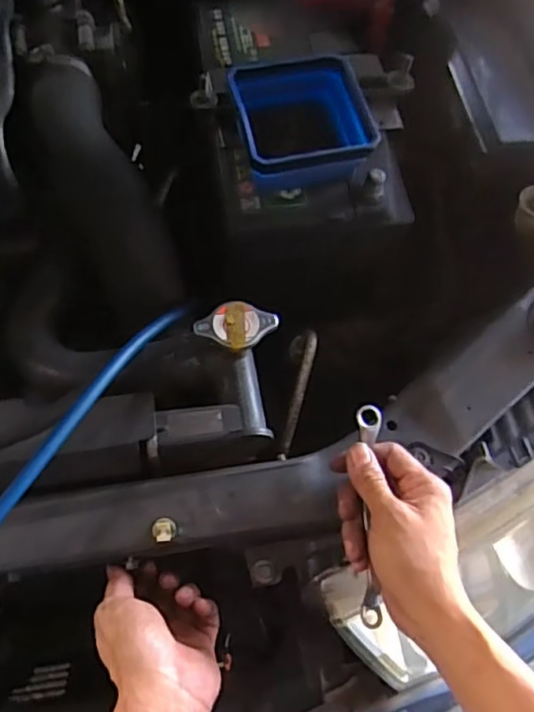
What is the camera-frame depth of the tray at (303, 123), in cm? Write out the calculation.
Edge pixels: (241, 136), (369, 108)
Actual size across the view ≈ 11.7 cm
Size in the image = √((369 − 241)² + (136 − 108)²) = 131 px
Focal length ≈ 620 px
Depth = focal length × actual size / size in the image = 620 × 11.7 / 131 = 55.4 cm
